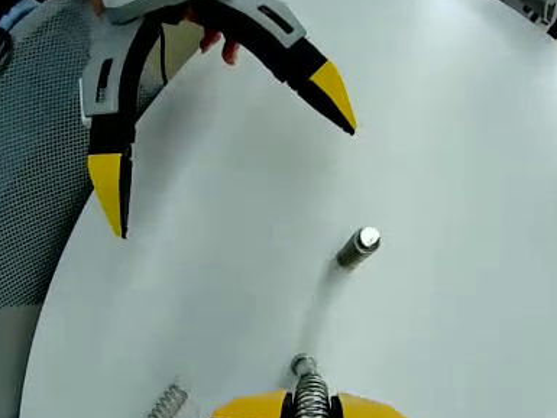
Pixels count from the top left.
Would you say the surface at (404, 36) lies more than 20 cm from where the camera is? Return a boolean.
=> True
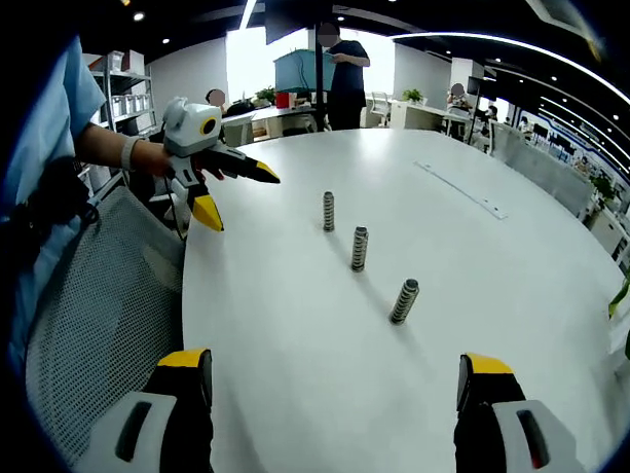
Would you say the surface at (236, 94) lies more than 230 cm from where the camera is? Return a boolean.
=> True
